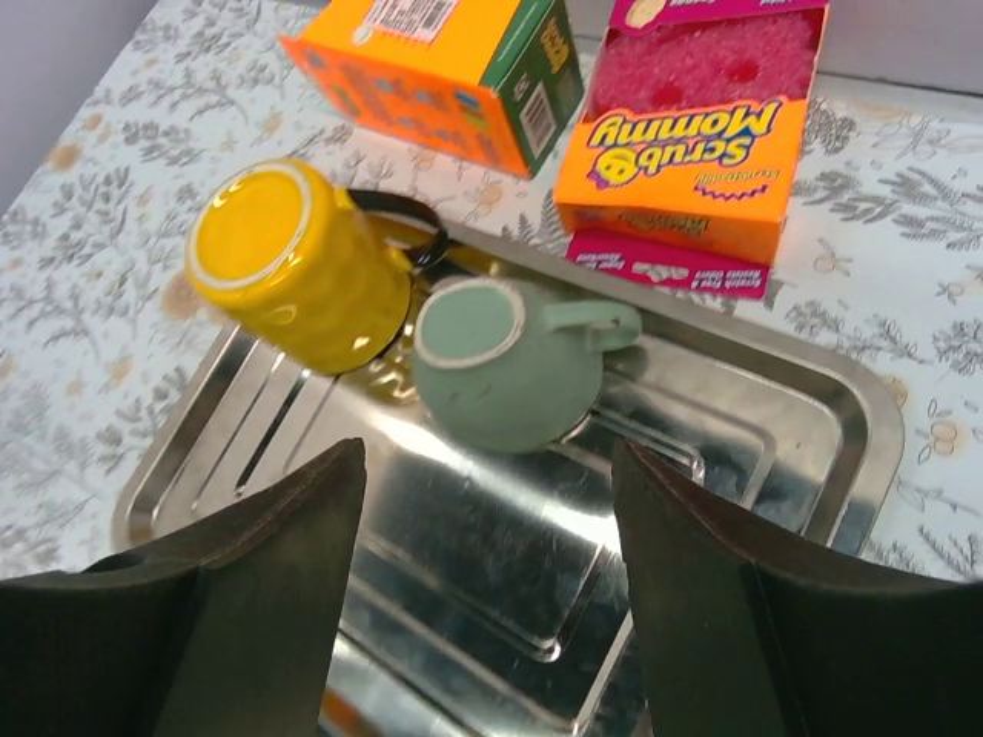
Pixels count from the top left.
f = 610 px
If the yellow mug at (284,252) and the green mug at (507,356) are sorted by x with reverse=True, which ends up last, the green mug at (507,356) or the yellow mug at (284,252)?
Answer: the yellow mug
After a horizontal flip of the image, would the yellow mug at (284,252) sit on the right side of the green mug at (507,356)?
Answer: yes
